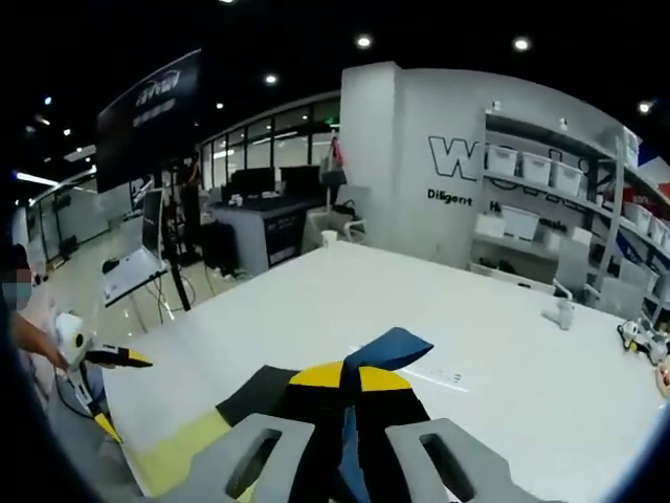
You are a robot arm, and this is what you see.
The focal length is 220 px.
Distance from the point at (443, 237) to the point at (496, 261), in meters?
Approximately 0.692m.
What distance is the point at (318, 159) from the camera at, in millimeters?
Roughly 3427mm.
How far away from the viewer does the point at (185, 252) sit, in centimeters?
About 290.2cm.
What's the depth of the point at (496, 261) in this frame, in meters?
Somewhere near 2.034m.
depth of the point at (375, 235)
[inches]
Estimated at 100.6in.
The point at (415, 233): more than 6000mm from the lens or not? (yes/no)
No.
